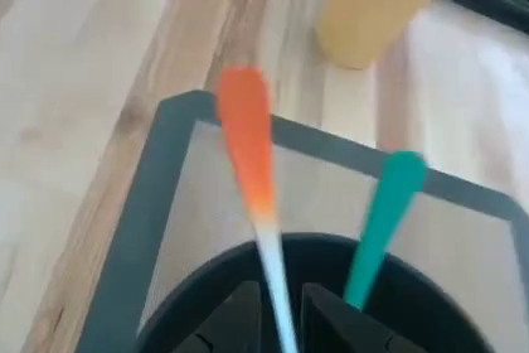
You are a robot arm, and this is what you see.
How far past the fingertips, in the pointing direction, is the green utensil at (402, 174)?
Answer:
~53mm
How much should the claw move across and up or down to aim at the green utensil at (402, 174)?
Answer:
49mm to the right; 22mm up
